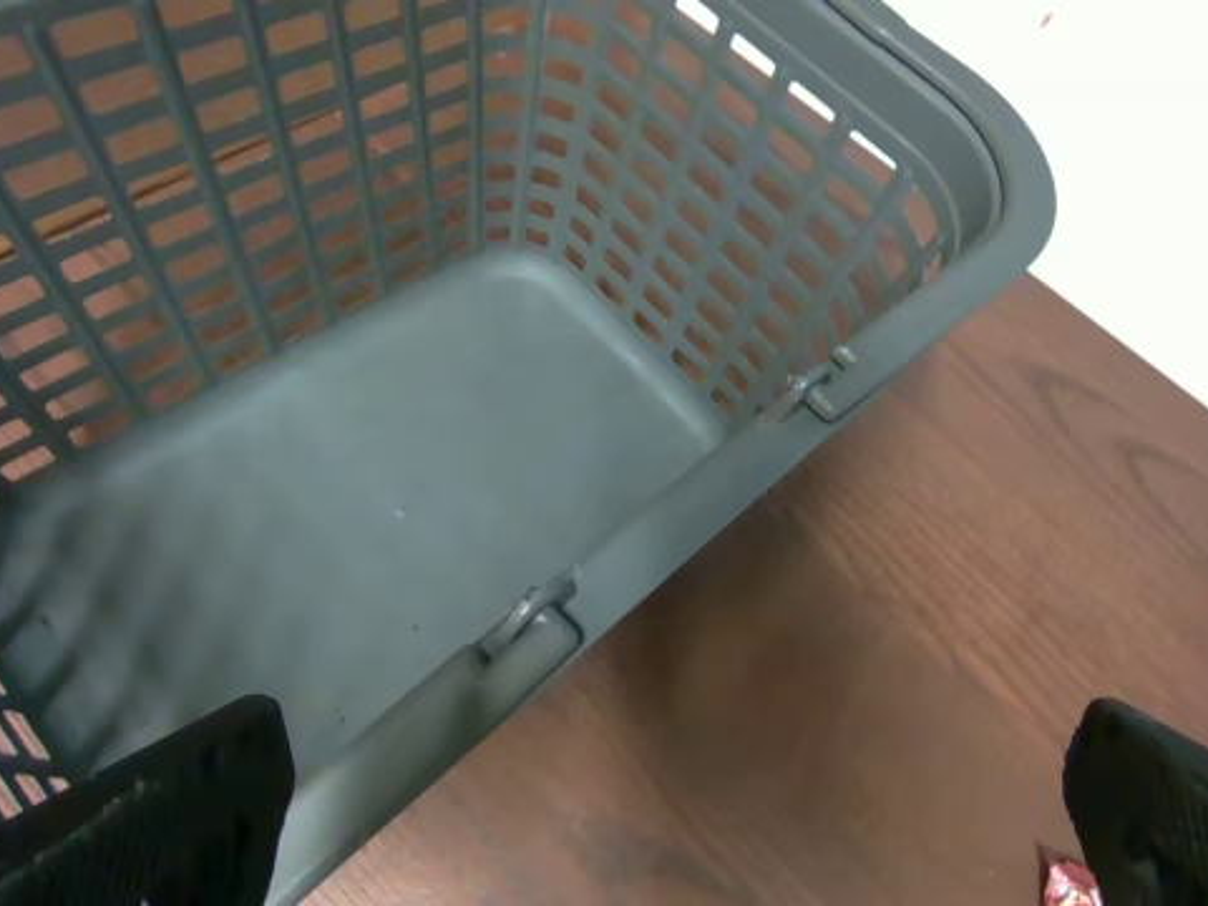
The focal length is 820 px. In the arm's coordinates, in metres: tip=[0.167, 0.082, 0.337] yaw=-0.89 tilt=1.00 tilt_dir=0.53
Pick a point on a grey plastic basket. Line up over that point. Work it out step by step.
Grey plastic basket: at (492, 378)
Spot straight below the gripper: (500, 882)
Offset right in the image ≈ -0.035 m
Offset up in the image ≈ 0.265 m
Image right, in the arm's axes = (cos(yaw), sin(yaw)) = (cos(-0.89), sin(-0.89)) = (0.629, -0.777)
Image up, in the arm's axes = (-sin(yaw), cos(yaw)) = (0.777, 0.629)
Move = offset right * image right + offset up * image up = -0.035 * (0.629, -0.777) + 0.265 * (0.777, 0.629) = (0.184, 0.194) m
Goal = tip + move = (0.167, 0.082) + (0.184, 0.194) = (0.351, 0.276) m
Length of the move = sqrt(0.184^2 + 0.194^2) = 0.267 m
Lined up before the move (within 0.02 m)? 0.267 >= 0.02, so no
